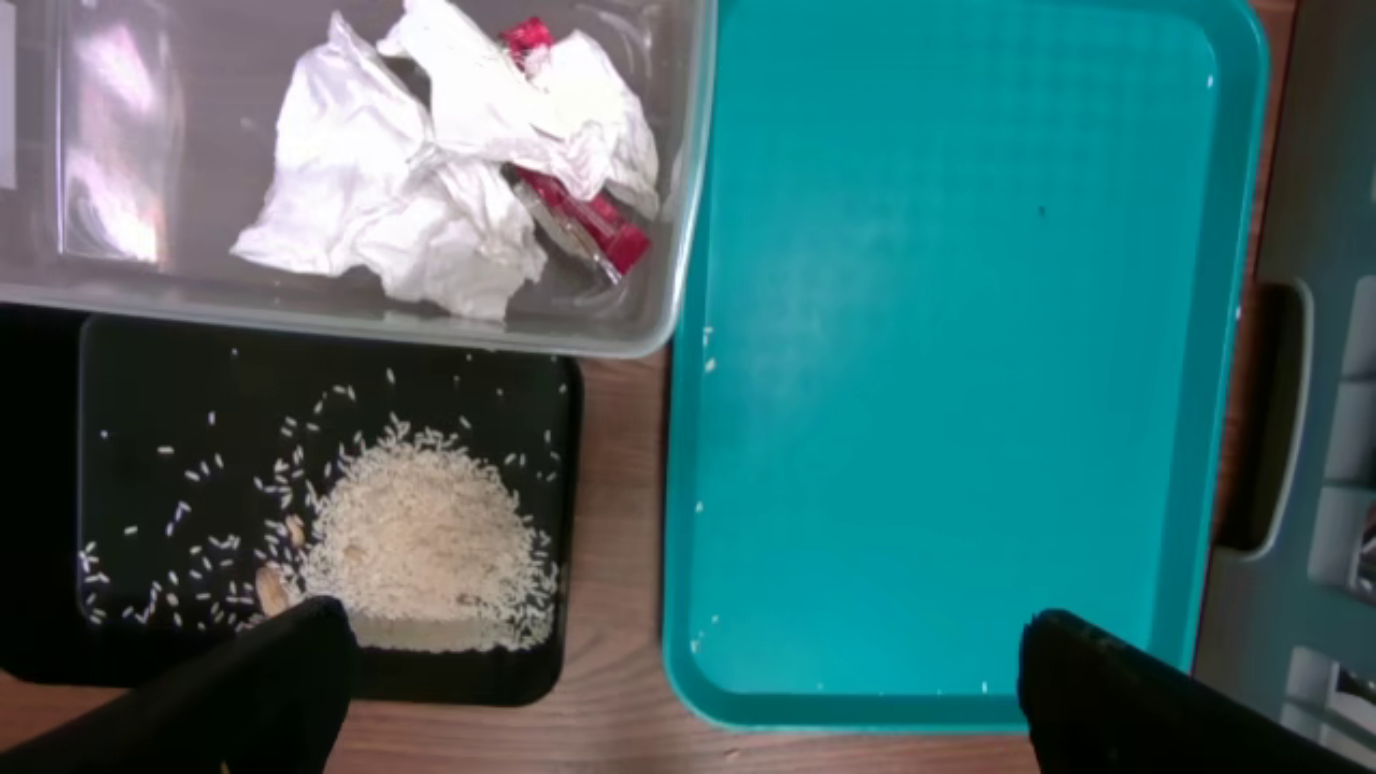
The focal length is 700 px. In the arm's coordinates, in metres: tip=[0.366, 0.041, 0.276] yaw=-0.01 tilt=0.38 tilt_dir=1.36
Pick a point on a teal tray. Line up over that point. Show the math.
Teal tray: pixel (953, 347)
Spot straight below the gripper: (647, 405)
Gap right in the image ≈ 0.167 m
Gap up in the image ≈ 0.033 m
Image right, in the arm's axes = (cos(yaw), sin(yaw)) = (cos(-0.01), sin(-0.01)) = (1.000, -0.010)
Image up, in the arm's axes = (-sin(yaw), cos(yaw)) = (0.010, 1.000)
Move = gap right · image right + gap up · image up = 0.167 · (1.000, -0.010) + 0.033 · (0.010, 1.000) = (0.167, 0.031) m
Goal = tip + move = (0.366, 0.041) + (0.167, 0.031) = (0.533, 0.072) m
Length of the move = √(0.167² + 0.031²) = 0.170 m
Lined up before moving (within 0.02 m)? 0.170 ≥ 0.02, so no
